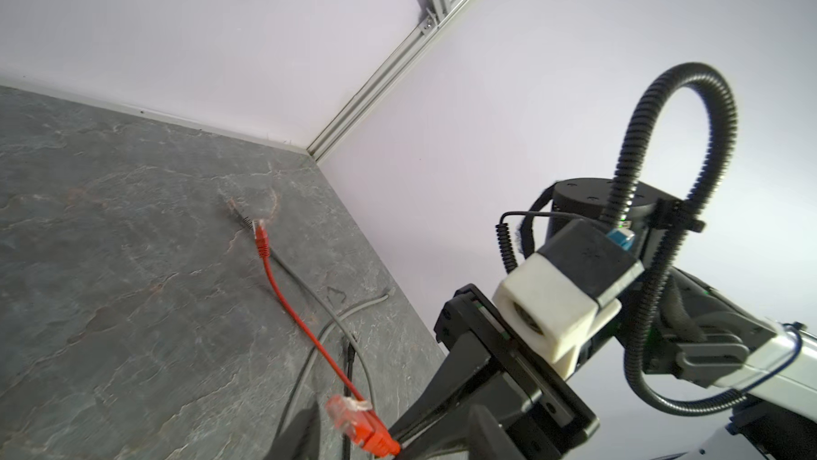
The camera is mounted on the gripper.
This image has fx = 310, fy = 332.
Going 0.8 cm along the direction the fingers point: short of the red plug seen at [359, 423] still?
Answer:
Yes
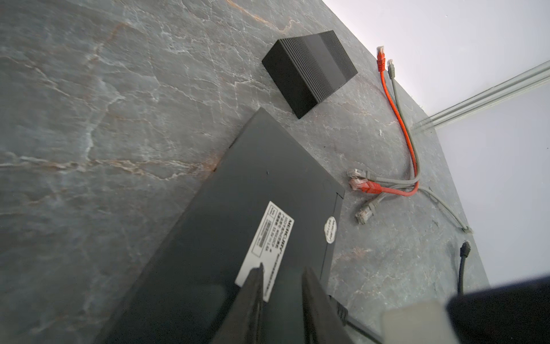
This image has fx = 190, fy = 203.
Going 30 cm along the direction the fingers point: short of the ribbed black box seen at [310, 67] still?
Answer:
No
